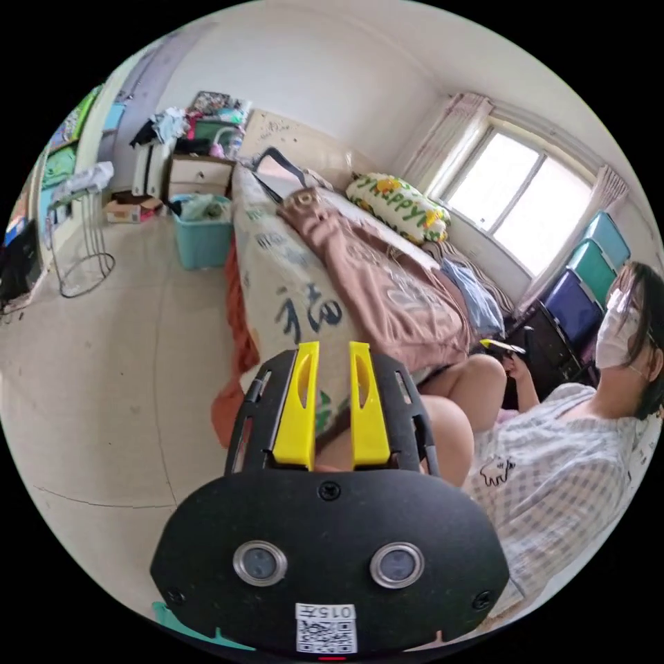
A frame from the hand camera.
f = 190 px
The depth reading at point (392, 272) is 20.8 in.
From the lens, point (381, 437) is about 2.6 in away.
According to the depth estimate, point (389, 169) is 80.4 in from the camera.
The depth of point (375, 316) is 12.6 in.
